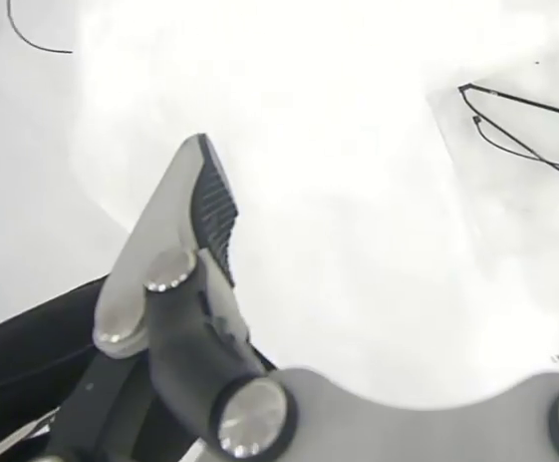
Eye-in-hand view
I'd like the distance from the camera to the spot at (362, 419). ~74 mm
Say how far the spot at (34, 217) is from the spot at (281, 177). ~2453 mm
Give the depth of the spot at (34, 217) relative to the camera. ~2564 mm
Estimate the true distance between the spot at (234, 23) and the spot at (540, 250). ~255 mm
